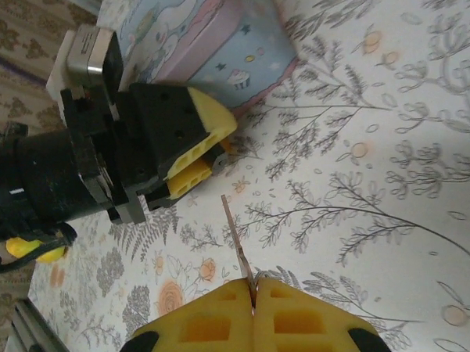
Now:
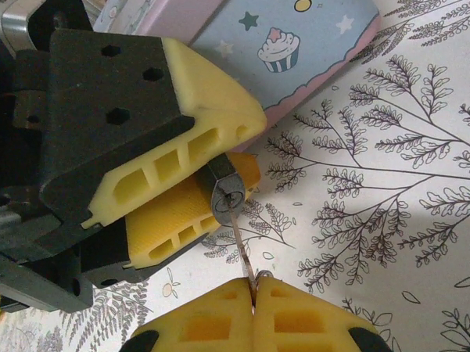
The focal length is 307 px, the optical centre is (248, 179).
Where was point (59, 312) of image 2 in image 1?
[114, 237]
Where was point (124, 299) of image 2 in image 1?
[161, 216]
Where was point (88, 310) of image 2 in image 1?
[136, 230]
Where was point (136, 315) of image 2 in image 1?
[171, 223]
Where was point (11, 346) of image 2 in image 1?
[79, 270]
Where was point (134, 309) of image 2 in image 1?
[169, 220]
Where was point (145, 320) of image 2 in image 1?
[178, 223]
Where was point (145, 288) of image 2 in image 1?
[175, 205]
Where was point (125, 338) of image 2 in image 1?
[165, 238]
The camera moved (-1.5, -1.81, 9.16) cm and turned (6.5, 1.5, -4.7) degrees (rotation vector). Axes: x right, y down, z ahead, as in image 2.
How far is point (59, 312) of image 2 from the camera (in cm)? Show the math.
Same point in image 1: (114, 237)
Lens distortion: small
Corrected for the turn = (114, 237) rotated by (-6.5, -1.5, 4.7) degrees = (95, 263)
Parallax in y = 263 - 312 = -49 px
Pixels from centre = 263 - 179 = 84 px
Depth = (focal length * move down - pixels from centre * move ahead) / parallax = (307 * (-1.81) - 84 * 9.16) / (-49) = (-555.67 - 769.44) / (-49) = -1325.11 / (-49) = 27.0 cm
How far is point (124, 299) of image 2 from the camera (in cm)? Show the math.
Same point in image 1: (161, 216)
Lens distortion: small
Corrected for the turn = (161, 216) rotated by (-6.5, -1.5, 4.7) degrees = (146, 245)
Parallax in y = 245 - 299 = -54 px
Pixels from centre = 245 - 179 = 66 px
Depth = (focal length * move down - pixels from centre * move ahead) / parallax = (307 * (-1.81) - 66 * 9.16) / (-54) = (-555.67 - 604.56) / (-54) = -1160.23 / (-54) = 21.5 cm
